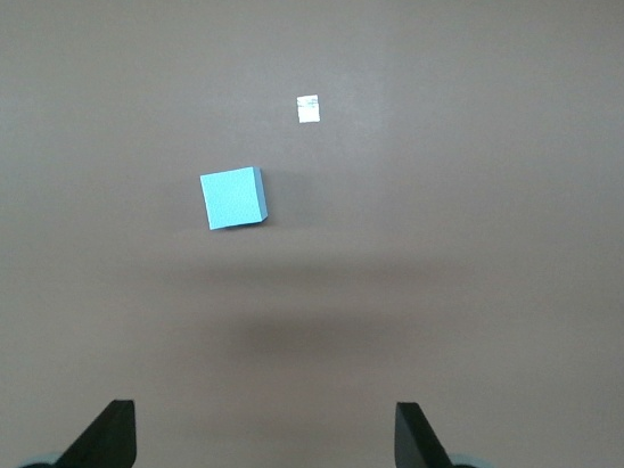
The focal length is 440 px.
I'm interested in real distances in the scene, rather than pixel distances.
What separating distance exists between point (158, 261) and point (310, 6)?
1.147 feet

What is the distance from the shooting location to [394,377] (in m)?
0.566

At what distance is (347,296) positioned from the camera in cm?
55.0

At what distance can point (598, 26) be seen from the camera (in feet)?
1.644

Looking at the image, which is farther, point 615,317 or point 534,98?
point 615,317

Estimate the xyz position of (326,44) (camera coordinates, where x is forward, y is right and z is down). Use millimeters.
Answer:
(505, 16, -214)

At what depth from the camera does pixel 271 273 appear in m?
0.546

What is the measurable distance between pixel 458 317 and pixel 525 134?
0.753ft

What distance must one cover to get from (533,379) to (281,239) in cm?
36.6

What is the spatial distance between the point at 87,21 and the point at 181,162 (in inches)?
7.56

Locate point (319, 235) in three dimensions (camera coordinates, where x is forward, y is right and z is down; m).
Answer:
(0.539, 0.008, 0.002)

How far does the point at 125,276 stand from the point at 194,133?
0.653 ft

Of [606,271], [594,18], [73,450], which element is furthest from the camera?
[606,271]

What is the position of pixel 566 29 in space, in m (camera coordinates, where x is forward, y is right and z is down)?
(0.501, 0.281, -0.227)

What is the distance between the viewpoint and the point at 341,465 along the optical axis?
23.04 inches

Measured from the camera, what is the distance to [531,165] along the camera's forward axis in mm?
524

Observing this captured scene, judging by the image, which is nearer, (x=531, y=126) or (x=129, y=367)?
(x=531, y=126)

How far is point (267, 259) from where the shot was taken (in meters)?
0.544

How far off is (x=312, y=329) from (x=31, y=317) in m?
0.368

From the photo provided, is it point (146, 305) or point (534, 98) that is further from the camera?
point (146, 305)

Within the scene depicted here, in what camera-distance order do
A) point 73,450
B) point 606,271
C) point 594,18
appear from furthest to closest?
point 606,271 > point 594,18 > point 73,450

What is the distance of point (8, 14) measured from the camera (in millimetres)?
501

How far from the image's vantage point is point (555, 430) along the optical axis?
22.65 inches
